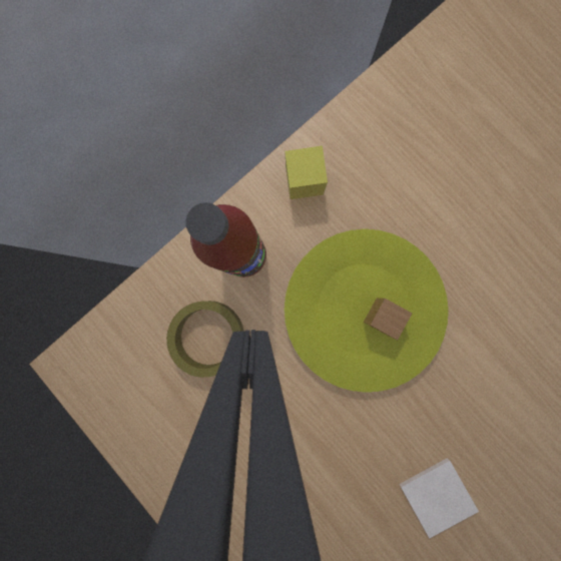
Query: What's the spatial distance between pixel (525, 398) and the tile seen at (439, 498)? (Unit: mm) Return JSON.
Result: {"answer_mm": 172}
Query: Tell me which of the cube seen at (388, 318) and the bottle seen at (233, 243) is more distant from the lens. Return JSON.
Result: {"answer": "cube"}
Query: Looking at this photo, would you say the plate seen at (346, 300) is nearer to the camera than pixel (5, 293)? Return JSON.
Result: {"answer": true}
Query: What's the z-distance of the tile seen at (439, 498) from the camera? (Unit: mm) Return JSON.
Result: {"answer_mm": 387}
